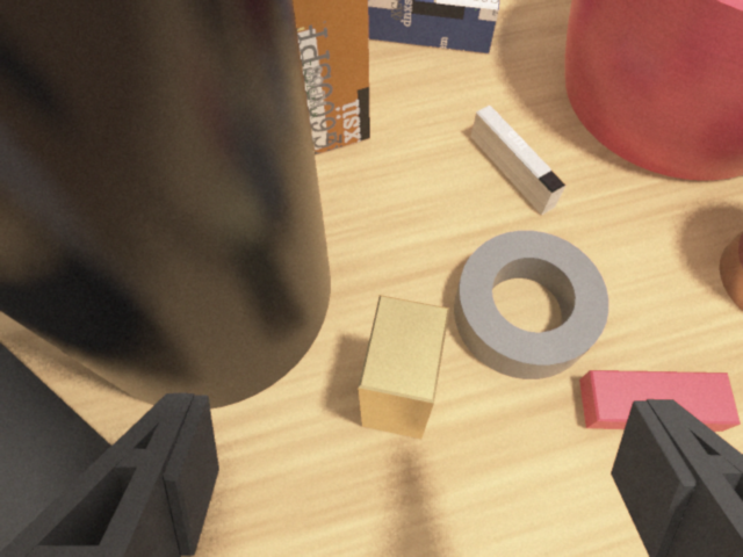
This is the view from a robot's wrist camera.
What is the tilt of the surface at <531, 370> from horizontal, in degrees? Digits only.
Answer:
90
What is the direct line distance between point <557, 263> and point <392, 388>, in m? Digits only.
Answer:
0.098
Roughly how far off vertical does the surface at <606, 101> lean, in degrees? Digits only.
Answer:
10
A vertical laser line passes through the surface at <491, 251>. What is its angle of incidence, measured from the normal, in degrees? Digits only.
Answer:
0
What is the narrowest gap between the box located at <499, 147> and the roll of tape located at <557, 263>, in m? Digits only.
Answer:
0.021
